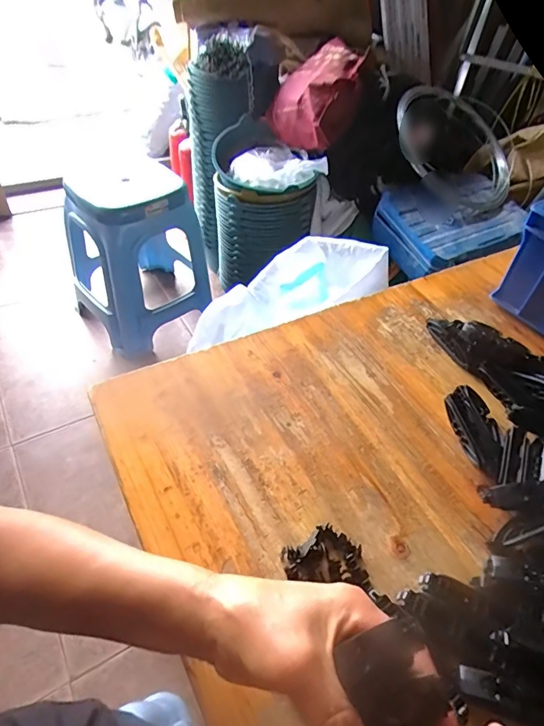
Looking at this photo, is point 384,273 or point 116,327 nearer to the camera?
point 384,273

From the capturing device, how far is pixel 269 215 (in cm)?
131.8

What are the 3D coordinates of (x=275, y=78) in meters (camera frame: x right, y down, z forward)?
(0.010, -0.871, 1.357)

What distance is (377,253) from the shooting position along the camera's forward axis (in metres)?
0.699

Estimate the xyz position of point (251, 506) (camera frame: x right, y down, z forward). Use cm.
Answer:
(-1.7, 11.5, 35.7)

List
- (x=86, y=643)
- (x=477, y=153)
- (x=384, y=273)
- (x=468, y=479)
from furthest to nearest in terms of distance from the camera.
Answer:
(x=477, y=153)
(x=86, y=643)
(x=384, y=273)
(x=468, y=479)

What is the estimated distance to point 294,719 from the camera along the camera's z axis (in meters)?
0.262

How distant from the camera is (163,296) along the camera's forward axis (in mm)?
1875

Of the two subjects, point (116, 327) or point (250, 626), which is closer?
point (250, 626)

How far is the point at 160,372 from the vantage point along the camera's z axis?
45.4 centimetres

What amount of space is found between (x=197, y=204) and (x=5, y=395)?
92.8 centimetres

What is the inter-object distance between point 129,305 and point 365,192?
0.840m

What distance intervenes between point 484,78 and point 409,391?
2.133m

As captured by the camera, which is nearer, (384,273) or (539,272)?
(539,272)

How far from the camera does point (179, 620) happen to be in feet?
0.801

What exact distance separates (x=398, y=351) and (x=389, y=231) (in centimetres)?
87.9

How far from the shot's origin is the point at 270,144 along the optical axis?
1.350 m

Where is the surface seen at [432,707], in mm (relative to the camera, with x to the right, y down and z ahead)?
(70, 150, 193)

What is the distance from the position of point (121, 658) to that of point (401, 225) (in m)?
1.251

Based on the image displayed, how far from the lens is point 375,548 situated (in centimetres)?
34.4

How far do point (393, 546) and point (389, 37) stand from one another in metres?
2.064

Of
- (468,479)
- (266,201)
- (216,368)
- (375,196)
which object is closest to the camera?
(468,479)

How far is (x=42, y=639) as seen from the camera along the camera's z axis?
932 millimetres
